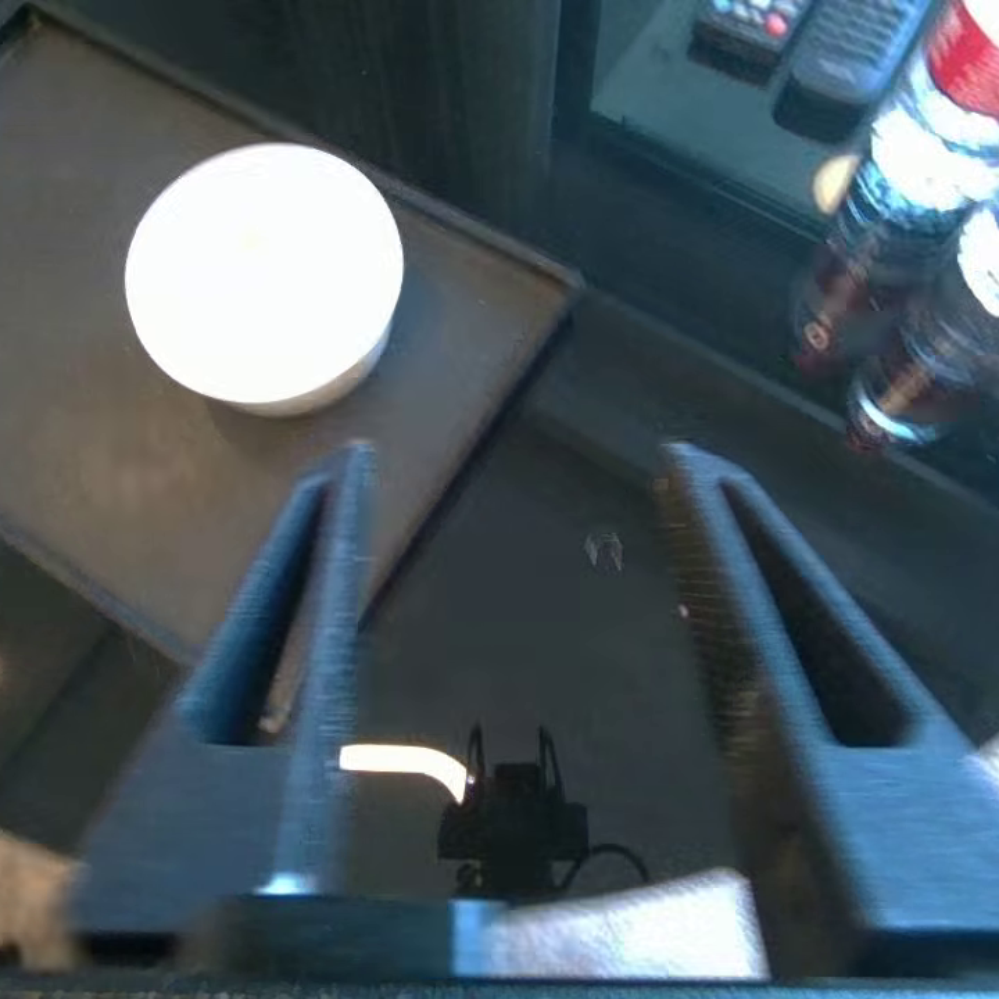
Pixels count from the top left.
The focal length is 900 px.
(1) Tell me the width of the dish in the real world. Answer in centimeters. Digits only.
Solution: 12.4
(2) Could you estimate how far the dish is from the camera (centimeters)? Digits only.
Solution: 43.3
